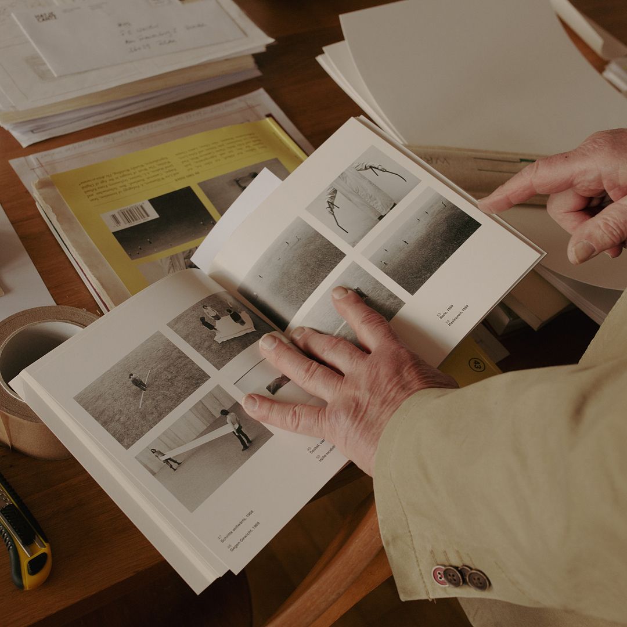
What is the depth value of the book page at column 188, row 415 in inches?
roughly 22.3 inches
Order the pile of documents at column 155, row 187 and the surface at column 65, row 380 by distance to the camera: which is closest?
the surface at column 65, row 380
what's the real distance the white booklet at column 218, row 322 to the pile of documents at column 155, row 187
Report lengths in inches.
roughly 6.8 inches
